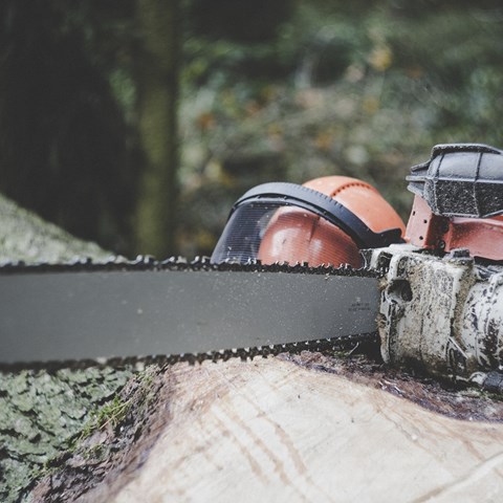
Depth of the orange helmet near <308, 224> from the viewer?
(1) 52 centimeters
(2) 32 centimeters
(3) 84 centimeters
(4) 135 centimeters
4

